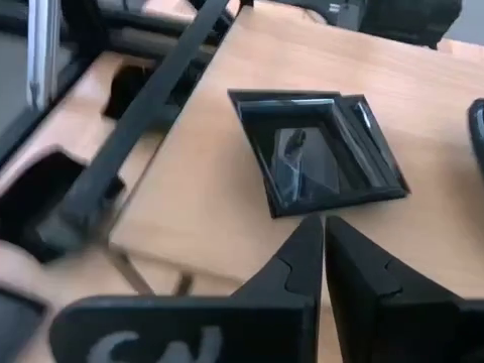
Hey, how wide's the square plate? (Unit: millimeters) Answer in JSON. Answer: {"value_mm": 64}
